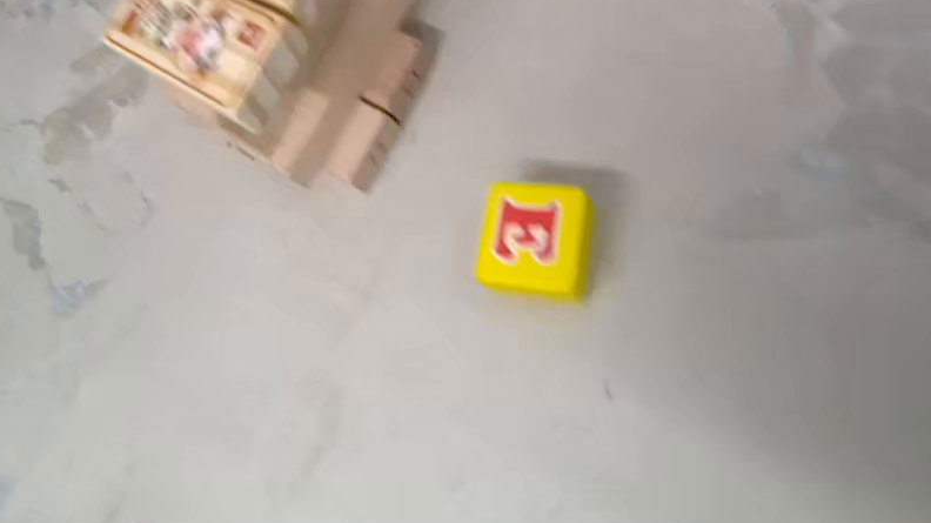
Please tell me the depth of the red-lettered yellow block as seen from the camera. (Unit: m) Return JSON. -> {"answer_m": 0.224}
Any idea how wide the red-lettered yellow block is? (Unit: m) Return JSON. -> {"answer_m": 0.031}
